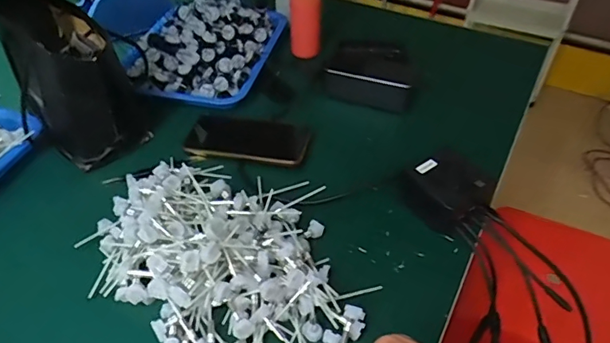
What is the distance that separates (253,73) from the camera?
707mm

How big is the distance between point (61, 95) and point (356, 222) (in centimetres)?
36.8

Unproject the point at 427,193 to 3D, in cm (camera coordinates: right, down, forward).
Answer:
(13.7, 2.4, 51.3)

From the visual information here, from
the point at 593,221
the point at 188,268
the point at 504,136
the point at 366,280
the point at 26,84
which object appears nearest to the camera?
the point at 188,268

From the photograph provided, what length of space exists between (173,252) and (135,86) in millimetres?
362

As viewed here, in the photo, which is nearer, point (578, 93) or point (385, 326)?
point (385, 326)

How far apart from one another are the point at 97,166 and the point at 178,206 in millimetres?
153

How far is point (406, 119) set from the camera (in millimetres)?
709

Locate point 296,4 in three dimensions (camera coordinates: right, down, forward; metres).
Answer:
(-0.013, -0.265, 0.724)

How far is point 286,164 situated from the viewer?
0.586 meters

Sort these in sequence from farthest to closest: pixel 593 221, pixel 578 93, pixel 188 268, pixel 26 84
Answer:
pixel 578 93 > pixel 593 221 > pixel 26 84 > pixel 188 268

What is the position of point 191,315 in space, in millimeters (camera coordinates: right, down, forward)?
(-109, 138, 439)

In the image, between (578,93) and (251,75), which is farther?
(578,93)

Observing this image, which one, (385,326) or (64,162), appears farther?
(64,162)

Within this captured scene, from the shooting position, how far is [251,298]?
442 millimetres

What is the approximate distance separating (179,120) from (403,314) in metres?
0.406

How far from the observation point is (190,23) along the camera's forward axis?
2.297 ft

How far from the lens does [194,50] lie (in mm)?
681

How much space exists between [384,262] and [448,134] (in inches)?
11.98

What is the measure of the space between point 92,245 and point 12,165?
0.549ft

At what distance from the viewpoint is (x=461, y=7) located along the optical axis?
2.363 m

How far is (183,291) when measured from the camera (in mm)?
398

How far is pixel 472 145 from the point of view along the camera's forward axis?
71.0 cm
